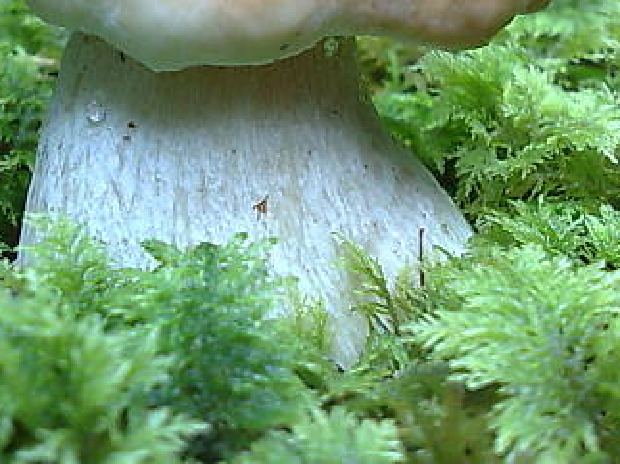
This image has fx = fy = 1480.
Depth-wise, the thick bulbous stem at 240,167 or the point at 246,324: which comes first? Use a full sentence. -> Of the two, the thick bulbous stem at 240,167 and the point at 246,324, the one nearest the camera is the point at 246,324.
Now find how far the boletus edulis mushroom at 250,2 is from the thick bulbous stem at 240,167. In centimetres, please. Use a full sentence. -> The distance of the thick bulbous stem at 240,167 from the boletus edulis mushroom at 250,2 is about 3.8 cm.
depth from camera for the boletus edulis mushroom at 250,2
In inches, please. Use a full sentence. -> The camera is separated from the boletus edulis mushroom at 250,2 by 8.2 in.
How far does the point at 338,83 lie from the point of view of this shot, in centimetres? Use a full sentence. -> Measured from the camera, the point at 338,83 is 24.9 cm away.
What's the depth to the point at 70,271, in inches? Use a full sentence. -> The point at 70,271 lies at roughly 8.2 in from the camera.
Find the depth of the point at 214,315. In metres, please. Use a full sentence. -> The distance between the lens and the point at 214,315 is 0.199 m.
